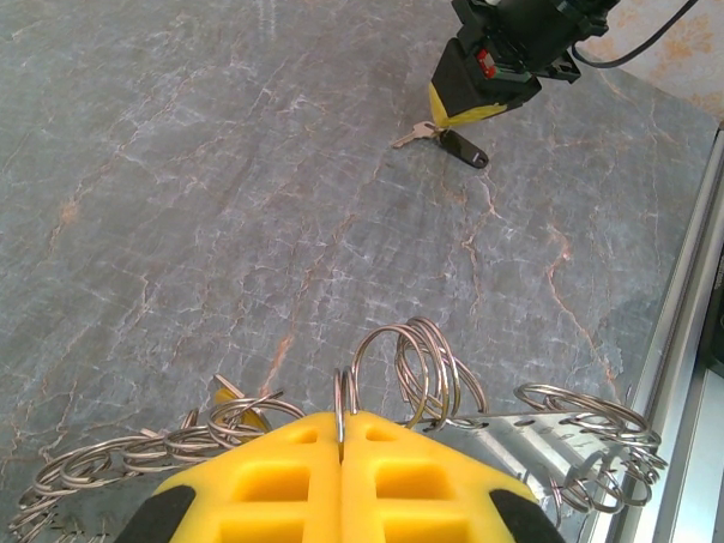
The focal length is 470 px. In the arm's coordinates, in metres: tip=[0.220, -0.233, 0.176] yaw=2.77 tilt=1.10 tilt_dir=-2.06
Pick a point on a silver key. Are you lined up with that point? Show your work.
Silver key: pixel (424, 128)
Where the gripper would land if lowered straight down: (273, 535)
Offset right in the image ≈ 0.111 m
Offset up in the image ≈ 0.317 m
Image right, in the arm's axes = (cos(yaw), sin(yaw)) = (cos(2.77), sin(2.77)) = (-0.932, 0.363)
Image up, in the arm's axes = (-sin(yaw), cos(yaw)) = (-0.363, -0.932)
Move = offset right × image right + offset up × image up = 0.111 × (-0.932, 0.363) + 0.317 × (-0.363, -0.932) = (-0.219, -0.255) m
Goal = tip + move = (0.220, -0.233) + (-0.219, -0.255) = (0.001, -0.488) m
Distance to move = √((-0.219)² + (-0.255)²) = 0.336 m
Lined up (within 0.02 m)? 0.336 ≥ 0.02, so no
